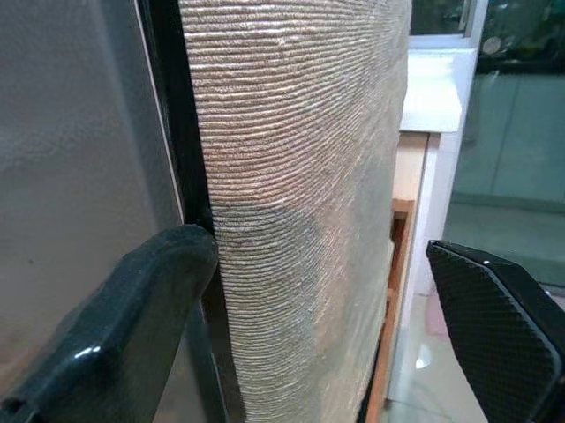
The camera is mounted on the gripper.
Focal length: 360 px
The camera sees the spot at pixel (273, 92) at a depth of 0.086 meters.
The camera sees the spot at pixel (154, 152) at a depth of 0.098 meters.
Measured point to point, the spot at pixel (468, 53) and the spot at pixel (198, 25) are 1.072 meters apart.
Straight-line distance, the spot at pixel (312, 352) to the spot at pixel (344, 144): 0.084 meters.
